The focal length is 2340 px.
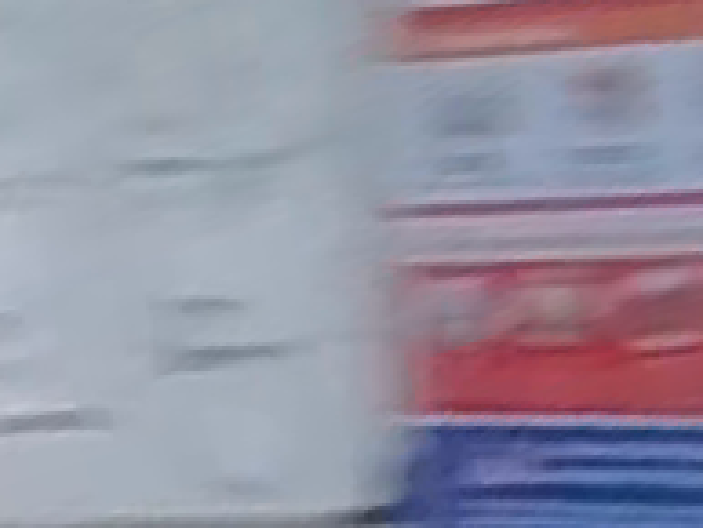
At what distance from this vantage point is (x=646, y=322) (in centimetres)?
135.4

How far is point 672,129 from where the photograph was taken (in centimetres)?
132.2

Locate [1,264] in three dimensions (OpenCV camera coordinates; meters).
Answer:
(-0.240, 0.000, 1.601)

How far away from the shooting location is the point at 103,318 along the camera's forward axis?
155.1 centimetres

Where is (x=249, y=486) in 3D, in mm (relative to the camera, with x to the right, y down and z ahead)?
(-65, 142, 1504)

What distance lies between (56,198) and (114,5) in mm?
138

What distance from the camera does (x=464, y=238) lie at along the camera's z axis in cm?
141.9

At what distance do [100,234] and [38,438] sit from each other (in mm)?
151

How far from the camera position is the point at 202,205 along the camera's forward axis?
1510mm

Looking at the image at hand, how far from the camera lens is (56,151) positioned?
5.164 feet

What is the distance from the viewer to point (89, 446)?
1.569 meters

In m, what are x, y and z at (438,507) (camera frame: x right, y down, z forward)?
(0.053, 0.148, 1.438)

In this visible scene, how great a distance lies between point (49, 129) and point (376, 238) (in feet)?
0.856

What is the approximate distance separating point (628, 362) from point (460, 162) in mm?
157

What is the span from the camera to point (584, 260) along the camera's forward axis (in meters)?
1.365

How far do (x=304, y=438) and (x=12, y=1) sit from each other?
368mm

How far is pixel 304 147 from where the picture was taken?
147.3 cm

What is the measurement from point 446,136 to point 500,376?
154mm
